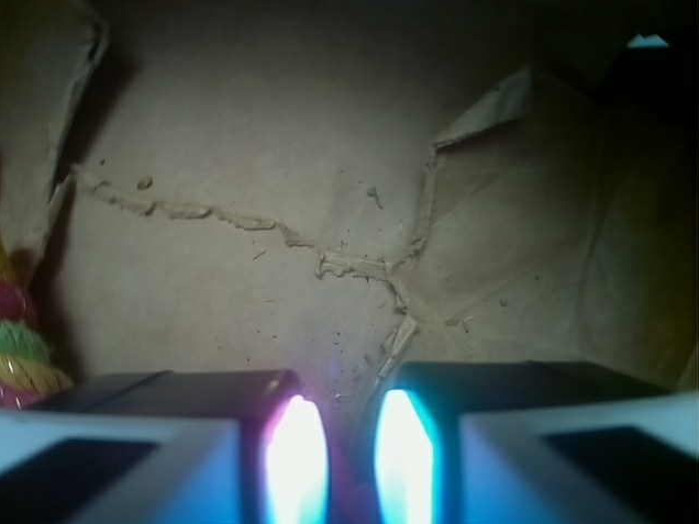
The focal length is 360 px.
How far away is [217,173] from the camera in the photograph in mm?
108

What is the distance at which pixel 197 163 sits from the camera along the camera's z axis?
4.22 inches

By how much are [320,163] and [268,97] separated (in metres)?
0.03

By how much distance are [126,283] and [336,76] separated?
3.53 inches

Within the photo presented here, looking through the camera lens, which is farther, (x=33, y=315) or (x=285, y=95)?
(x=285, y=95)

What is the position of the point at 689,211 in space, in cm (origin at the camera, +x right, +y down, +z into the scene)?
(9.0, -1.3, 9.0)

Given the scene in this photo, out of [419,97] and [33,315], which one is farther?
[419,97]

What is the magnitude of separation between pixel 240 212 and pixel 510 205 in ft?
0.27

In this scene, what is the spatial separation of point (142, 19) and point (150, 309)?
92 millimetres

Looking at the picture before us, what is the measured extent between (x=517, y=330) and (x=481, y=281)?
19mm

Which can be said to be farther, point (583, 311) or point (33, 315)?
point (583, 311)

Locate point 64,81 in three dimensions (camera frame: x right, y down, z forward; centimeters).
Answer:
(-8.5, -5.4, 9.7)

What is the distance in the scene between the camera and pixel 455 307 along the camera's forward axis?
0.11 metres

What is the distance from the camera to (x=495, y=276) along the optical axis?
0.11 meters

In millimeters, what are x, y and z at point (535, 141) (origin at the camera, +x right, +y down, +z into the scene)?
(55, -36, 107)

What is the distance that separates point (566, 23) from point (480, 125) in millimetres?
46

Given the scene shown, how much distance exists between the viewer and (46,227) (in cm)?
9.5

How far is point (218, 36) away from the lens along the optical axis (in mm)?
108

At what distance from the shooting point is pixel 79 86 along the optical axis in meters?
0.09

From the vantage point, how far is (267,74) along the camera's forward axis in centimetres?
11.0

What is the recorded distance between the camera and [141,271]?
4.09 inches
